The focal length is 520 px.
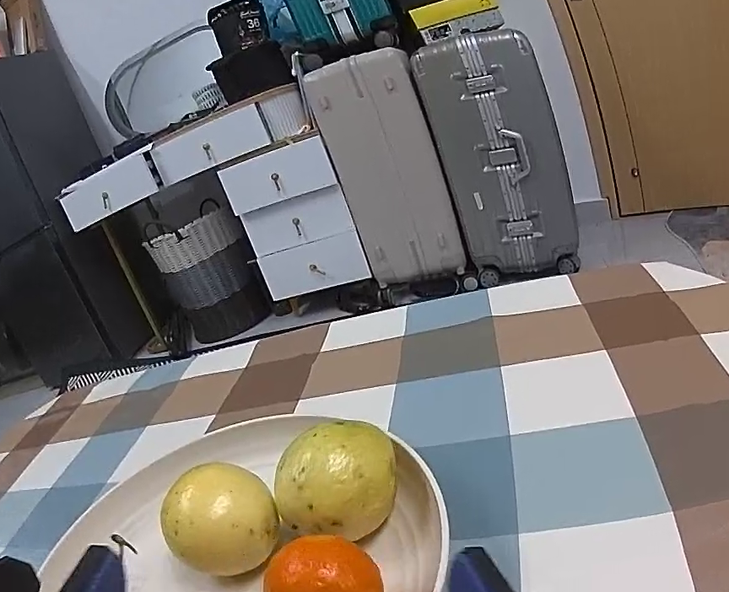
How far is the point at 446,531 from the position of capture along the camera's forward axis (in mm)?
172

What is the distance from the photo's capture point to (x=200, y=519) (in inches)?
7.68

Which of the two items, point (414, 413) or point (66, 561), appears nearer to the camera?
point (66, 561)

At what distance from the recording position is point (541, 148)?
4.809ft

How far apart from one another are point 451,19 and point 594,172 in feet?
2.885

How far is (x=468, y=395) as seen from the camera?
0.304m

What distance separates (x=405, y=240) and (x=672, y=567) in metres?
1.585

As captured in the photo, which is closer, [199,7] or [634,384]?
[634,384]

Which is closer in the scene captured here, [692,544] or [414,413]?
[692,544]

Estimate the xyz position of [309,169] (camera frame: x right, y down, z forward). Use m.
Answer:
(-0.167, -0.414, 1.648)

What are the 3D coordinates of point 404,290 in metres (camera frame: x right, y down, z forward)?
(0.138, -0.021, 1.791)

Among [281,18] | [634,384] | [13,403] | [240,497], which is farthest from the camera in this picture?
[13,403]

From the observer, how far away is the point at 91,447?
387 millimetres

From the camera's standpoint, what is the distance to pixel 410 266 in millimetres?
1746

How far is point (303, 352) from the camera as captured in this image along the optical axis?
0.430 m

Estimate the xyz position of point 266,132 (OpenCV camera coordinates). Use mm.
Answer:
(-299, -545, 1623)

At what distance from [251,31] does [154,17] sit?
2.164ft

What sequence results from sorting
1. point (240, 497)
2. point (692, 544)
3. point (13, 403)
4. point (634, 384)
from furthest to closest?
1. point (13, 403)
2. point (634, 384)
3. point (240, 497)
4. point (692, 544)

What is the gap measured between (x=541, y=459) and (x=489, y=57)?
1.425 metres

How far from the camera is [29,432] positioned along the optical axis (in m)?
0.471

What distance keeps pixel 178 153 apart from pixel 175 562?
1.657 m

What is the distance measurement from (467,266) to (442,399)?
1481mm

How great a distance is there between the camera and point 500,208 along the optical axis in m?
1.570
